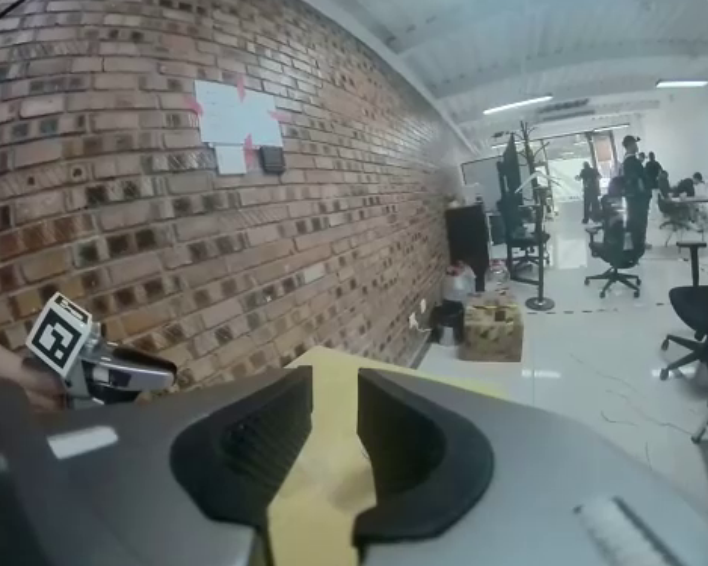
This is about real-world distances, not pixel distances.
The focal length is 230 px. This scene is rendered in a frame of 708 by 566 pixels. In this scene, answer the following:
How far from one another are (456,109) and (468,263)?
10.265ft

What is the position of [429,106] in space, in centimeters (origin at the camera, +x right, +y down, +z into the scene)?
(99.9, -218.4, 232.4)

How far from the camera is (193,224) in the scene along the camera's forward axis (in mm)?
490

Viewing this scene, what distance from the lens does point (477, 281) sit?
2.308m

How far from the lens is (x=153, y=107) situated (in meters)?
0.350

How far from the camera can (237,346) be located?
60.3cm

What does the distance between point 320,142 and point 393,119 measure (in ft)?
3.120

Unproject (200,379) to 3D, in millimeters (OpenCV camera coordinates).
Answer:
(-400, 267, 512)

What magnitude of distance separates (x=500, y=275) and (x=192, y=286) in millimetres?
2464

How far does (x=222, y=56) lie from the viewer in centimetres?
45.9

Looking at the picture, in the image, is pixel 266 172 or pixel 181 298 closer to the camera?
pixel 181 298

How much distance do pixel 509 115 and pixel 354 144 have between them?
412.1cm

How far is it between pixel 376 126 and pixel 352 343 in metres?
1.279

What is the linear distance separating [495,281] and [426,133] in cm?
170.0

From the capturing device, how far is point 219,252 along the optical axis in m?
0.553

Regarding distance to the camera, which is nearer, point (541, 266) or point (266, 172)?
point (266, 172)

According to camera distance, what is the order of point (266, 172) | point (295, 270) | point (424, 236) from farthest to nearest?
point (424, 236) > point (295, 270) > point (266, 172)

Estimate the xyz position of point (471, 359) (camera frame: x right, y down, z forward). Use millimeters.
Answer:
(864, 575, 1577)

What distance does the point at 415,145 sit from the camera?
178.5 cm

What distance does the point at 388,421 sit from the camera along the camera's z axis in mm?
87

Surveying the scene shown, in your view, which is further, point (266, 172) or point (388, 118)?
point (388, 118)

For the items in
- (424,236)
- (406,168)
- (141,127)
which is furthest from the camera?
(424,236)

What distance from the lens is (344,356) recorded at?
0.735 metres
